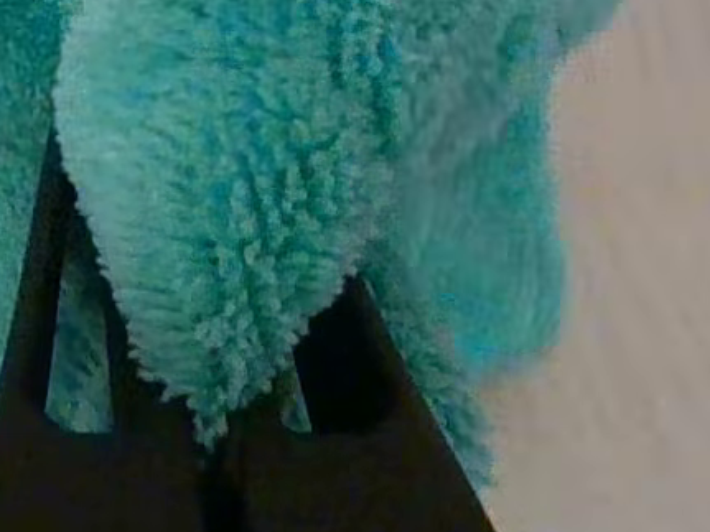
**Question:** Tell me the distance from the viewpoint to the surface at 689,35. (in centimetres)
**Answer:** about 29.7 cm

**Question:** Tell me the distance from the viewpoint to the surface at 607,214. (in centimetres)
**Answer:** about 26.5 cm

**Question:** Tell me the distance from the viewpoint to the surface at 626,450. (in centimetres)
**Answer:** about 23.9 cm

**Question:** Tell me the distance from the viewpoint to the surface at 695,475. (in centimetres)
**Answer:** about 24.0 cm

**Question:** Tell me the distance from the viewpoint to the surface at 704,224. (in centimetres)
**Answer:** about 27.0 cm

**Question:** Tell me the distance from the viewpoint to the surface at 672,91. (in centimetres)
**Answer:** about 28.8 cm

